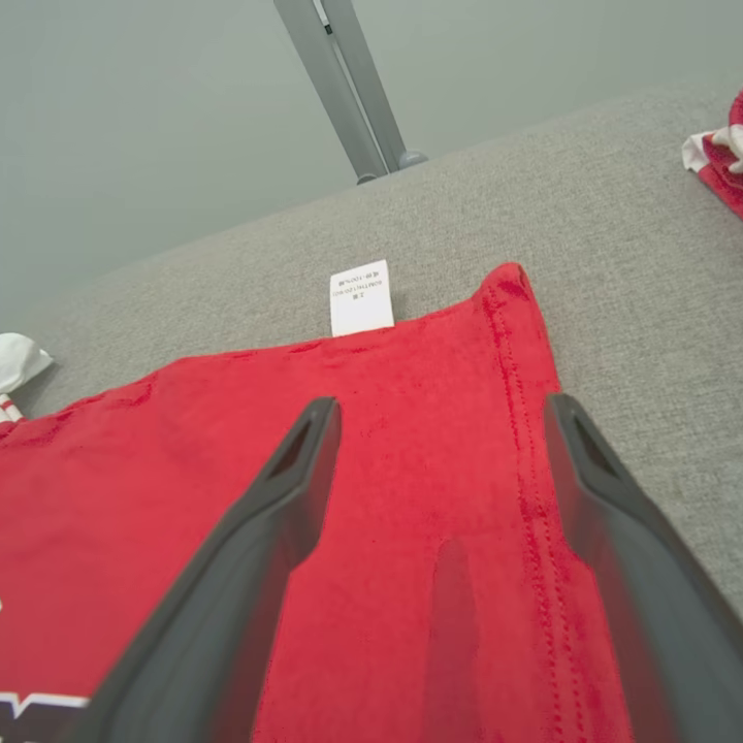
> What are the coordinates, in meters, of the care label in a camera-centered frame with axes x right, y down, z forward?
-0.025, -0.035, 0.216
